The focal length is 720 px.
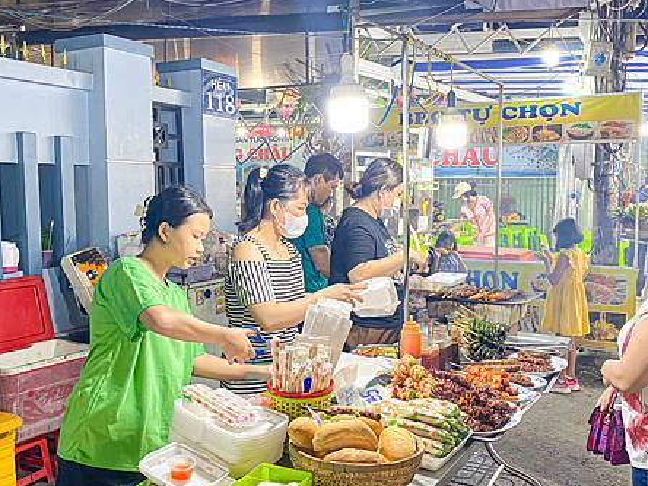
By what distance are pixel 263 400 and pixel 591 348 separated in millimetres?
6163

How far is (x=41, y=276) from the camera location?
17.1 ft

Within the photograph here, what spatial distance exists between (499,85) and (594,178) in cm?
307

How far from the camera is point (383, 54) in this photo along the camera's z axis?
32.6 ft

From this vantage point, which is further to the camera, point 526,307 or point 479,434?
point 526,307

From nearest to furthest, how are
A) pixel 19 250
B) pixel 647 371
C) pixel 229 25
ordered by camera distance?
pixel 647 371 < pixel 19 250 < pixel 229 25

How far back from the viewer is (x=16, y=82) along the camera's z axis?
201 inches

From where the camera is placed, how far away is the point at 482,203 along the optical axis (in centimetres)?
1171

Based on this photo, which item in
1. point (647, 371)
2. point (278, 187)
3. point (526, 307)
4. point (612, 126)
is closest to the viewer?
point (647, 371)

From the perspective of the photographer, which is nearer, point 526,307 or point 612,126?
point 612,126

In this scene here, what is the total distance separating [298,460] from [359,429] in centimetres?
20

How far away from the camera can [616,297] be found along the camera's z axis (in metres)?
7.60

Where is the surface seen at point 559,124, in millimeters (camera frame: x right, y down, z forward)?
(2295, -1151, 6935)

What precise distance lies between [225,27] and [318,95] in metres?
1.67

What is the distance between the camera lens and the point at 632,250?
1064 centimetres

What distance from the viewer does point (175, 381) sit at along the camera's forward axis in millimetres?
2743

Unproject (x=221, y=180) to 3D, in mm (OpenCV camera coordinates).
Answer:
(-1033, -631, 7252)

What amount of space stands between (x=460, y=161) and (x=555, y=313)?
1001 cm

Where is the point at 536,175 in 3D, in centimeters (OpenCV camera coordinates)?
(493, -156, 1655)

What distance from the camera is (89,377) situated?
2659mm

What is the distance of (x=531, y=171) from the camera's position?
56.2 feet

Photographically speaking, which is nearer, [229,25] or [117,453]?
[117,453]

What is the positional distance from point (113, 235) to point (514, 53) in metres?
6.53
